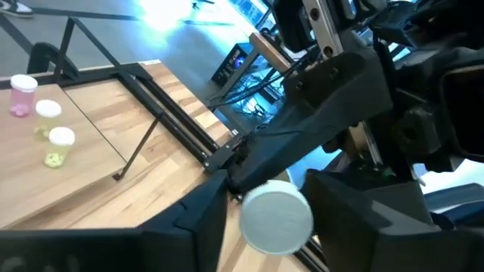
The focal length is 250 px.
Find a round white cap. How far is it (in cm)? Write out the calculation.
Location: (276, 221)
Endpoints: (276, 180), (276, 255)
Size in the image = 255 - 180 = 75 px
True size: about 2.7 cm
Distance from the camera = focal length * true size / size in the image = 250 * 2.7 / 75 = 9.0 cm
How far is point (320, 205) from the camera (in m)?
0.088
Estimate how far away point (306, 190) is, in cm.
10.4
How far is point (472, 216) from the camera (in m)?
0.414
